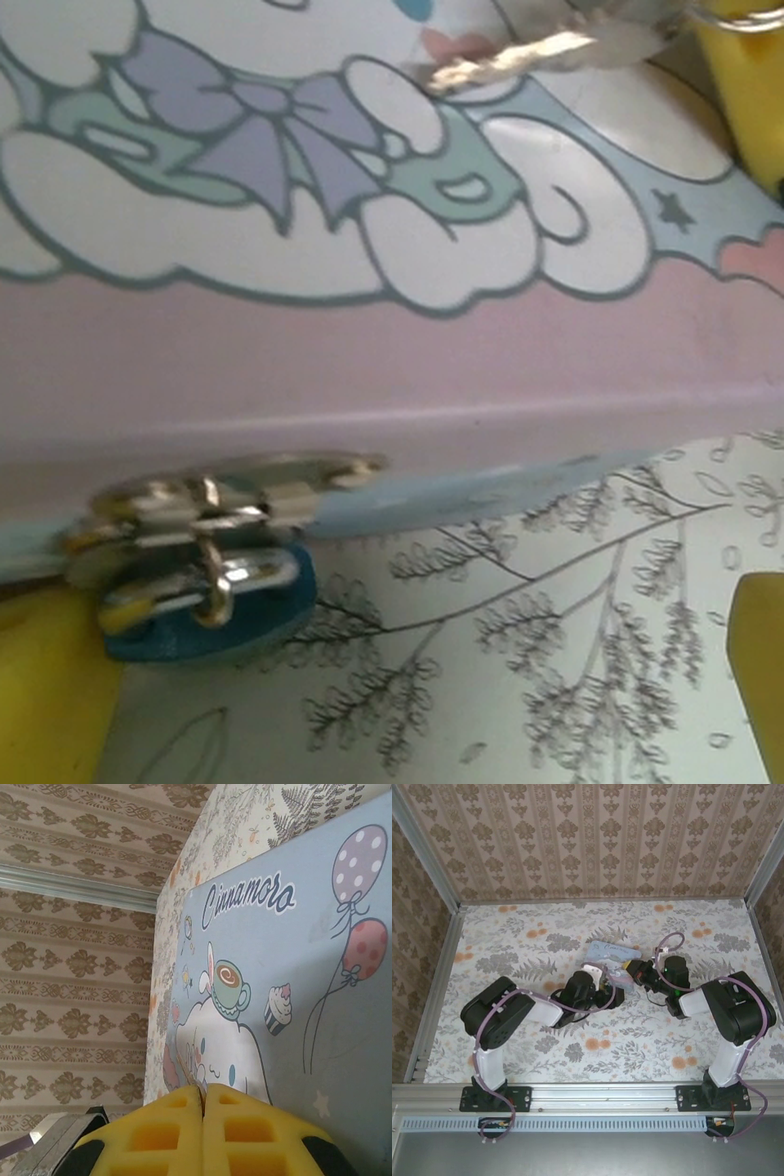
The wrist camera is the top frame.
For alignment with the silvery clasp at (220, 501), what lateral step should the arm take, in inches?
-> left: 0.7 inches
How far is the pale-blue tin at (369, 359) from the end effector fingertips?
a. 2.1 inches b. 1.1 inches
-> a. 2.1 inches
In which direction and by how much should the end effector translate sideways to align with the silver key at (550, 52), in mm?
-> right: 13 millimeters
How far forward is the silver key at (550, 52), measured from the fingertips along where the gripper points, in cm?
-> 1.3 centimeters
